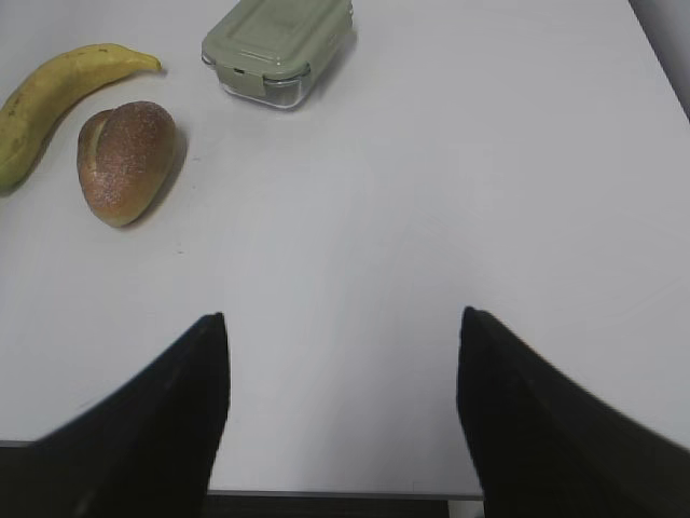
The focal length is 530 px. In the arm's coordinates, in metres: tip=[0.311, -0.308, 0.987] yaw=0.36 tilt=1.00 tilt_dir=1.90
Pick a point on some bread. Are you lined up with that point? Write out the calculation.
Bread: at (125, 153)
Where the gripper would land if it went straight down: (314, 492)
Error right in the image: about -0.141 m
Error up in the image: about 0.220 m
Image right, in the arm's axes = (cos(yaw), sin(yaw)) = (cos(0.36), sin(0.36)) = (0.936, 0.352)
Image up, in the arm's axes = (-sin(yaw), cos(yaw)) = (-0.352, 0.936)
Move = error right * image right + error up * image up = -0.141 * (0.936, 0.352) + 0.220 * (-0.352, 0.936) = (-0.209, 0.156) m
Goal = tip + move = (0.311, -0.308) + (-0.209, 0.156) = (0.102, -0.152) m
Distance to move = sqrt((-0.209)^2 + 0.156^2) = 0.261 m
Lined up (within 0.02 m)? 0.261 >= 0.02, so no
